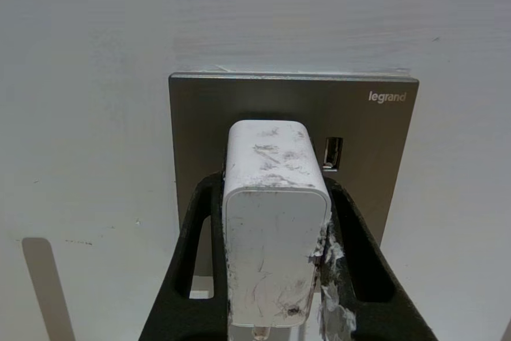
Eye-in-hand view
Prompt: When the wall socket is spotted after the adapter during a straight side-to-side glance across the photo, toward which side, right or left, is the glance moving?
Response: Right

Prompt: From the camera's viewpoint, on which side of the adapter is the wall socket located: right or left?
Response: Right

